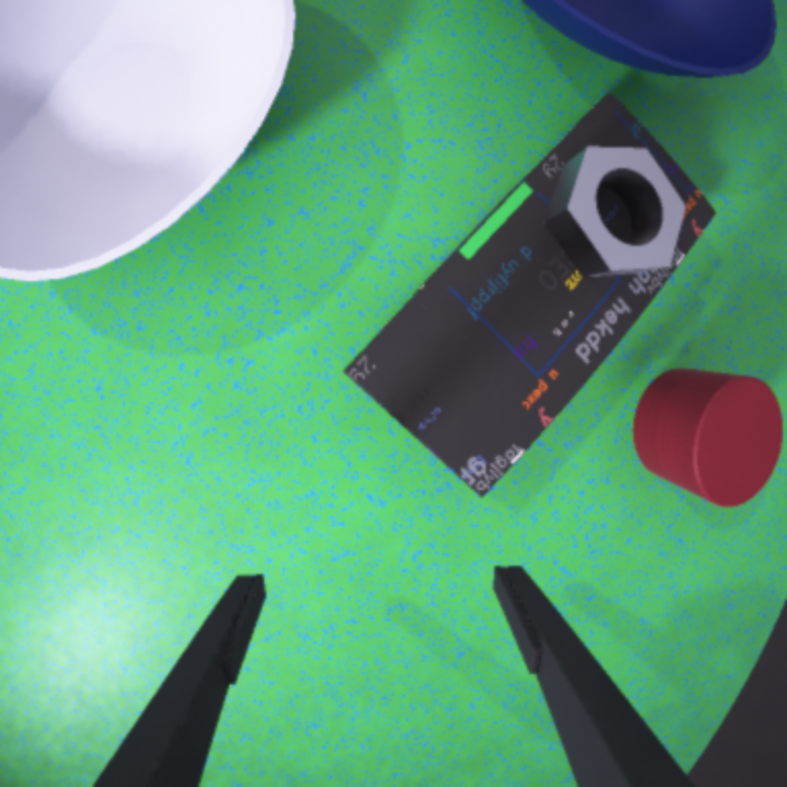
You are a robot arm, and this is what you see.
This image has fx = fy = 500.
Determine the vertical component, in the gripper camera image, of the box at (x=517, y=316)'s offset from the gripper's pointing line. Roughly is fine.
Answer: up by 73mm
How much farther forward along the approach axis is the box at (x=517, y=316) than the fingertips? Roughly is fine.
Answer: 32mm
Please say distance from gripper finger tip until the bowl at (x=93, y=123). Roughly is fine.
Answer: 200mm
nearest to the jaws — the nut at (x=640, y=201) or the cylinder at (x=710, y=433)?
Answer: the cylinder
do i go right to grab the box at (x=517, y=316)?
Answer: yes
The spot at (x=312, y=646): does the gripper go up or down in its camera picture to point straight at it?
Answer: down
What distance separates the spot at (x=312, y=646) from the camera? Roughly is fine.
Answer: 189mm
